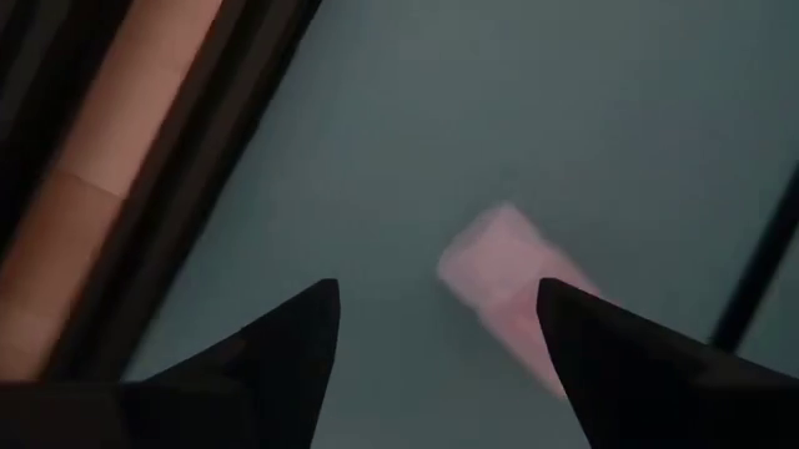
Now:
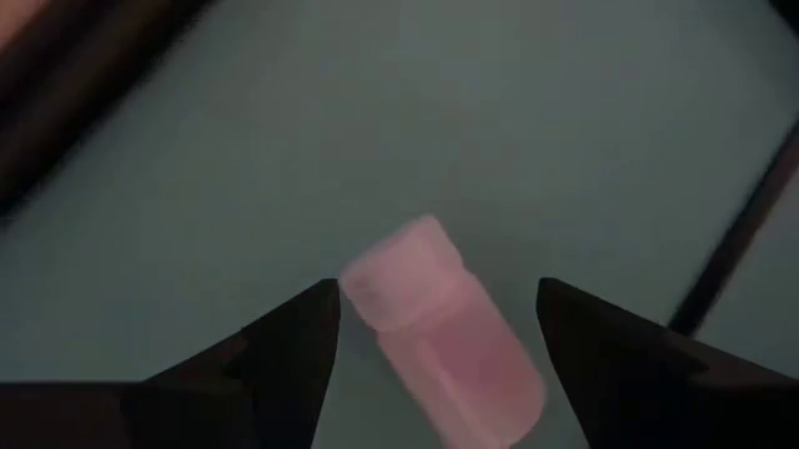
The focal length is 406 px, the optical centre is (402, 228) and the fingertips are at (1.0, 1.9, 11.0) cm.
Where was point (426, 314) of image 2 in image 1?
[518, 292]
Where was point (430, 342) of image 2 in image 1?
[524, 314]
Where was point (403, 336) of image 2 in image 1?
[503, 310]
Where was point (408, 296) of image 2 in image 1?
[501, 278]
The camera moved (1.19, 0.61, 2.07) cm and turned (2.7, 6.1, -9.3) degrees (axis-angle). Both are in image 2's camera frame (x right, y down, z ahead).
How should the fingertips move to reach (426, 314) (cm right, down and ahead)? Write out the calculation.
Match in image 1: (518, 292)
Lens distortion: small
Corrected for the turn = (518, 292) rotated by (-2.7, -6.1, 9.3) degrees = (460, 324)
Parallax in x = 460 - 426 = 34 px
Pixels from centre = 460 - 402 = 58 px
Depth = (focal length · move right - pixels from centre · move ahead) / parallax = (406 · 1.19 - 58 · 2.07) / 34 = (483.14 - 120.06) / 34 = 363.08 / 34 = 10.7 cm
Right of the camera = (x - centre x) · depth / focal length = (426 - 402) · 10.7 / 406 = 0.6 cm
Down from the camera = (y - centre y) · depth / focal length = (314 - 228) · 10.7 / 406 = 2.3 cm
From the fingertips = (right, down, depth) - fingertips = (0.6, 2.3, 10.7) - (1.0, 1.9, 11.0) = (-0.4, 0.4, -0.3) cm
Between the fingers? yes
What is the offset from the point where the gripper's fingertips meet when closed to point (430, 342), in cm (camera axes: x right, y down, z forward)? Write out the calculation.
Match in image 1: (524, 314)
Lens distortion: small
Corrected for the turn = (524, 314) rotated by (-2.7, -6.1, 9.3) degrees = (463, 347)
Parallax in x = 463 - 430 = 33 px
Pixels from centre = 463 - 402 = 61 px
Depth = (focal length · move right - pixels from centre · move ahead) / parallax = (406 · 1.19 - 61 · 2.07) / 33 = (483.14 - 126.27) / 33 = 356.87 / 33 = 10.8 cm
Right of the camera = (x - centre x) · depth / focal length = (430 - 402) · 10.8 / 406 = 0.7 cm
Down from the camera = (y - centre y) · depth / focal length = (342 - 228) · 10.8 / 406 = 3.0 cm
From the fingertips = (right, down, depth) - fingertips = (0.7, 3.0, 10.8) - (1.0, 1.9, 11.0) = (-0.3, 1.1, -0.2) cm
Between the fingers? maybe
